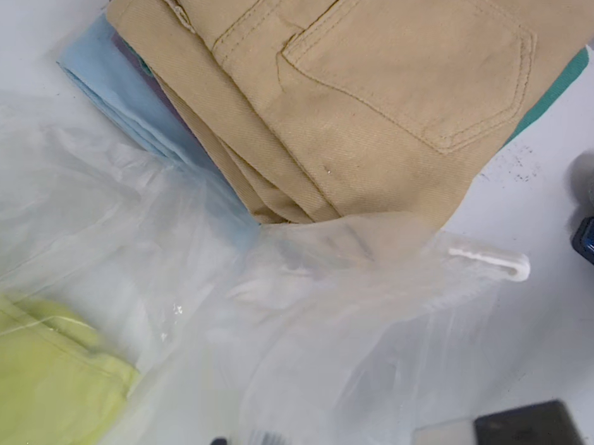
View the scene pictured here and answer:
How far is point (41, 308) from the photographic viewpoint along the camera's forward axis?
1.007ft

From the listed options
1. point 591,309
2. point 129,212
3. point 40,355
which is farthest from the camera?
point 591,309

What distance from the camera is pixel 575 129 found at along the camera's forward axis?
1.505 ft

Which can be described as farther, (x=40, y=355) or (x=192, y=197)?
(x=192, y=197)

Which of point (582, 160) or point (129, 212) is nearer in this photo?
point (129, 212)

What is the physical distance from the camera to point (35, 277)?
1.038 feet

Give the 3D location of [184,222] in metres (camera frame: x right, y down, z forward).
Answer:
(-0.097, 0.000, 0.351)

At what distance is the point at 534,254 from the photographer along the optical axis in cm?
41.0

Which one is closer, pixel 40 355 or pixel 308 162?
pixel 308 162

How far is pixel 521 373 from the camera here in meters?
0.377

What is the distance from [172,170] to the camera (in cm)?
35.4

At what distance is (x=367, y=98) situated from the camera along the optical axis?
0.262m

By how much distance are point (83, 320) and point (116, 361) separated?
1.65 inches

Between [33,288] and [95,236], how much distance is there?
0.059 meters

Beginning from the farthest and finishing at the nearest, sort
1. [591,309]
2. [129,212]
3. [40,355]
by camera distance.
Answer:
[591,309] > [129,212] > [40,355]

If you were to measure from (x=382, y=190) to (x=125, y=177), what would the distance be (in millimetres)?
220

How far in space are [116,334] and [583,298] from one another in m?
0.402

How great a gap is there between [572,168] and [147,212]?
1.328 ft

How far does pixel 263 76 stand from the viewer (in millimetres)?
252

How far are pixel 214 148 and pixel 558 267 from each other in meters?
0.327

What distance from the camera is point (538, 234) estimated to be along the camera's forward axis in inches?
16.40

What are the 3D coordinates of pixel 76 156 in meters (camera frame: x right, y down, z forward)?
(-0.192, -0.054, 0.349)

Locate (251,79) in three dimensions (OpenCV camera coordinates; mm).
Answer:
(-28, -80, 250)
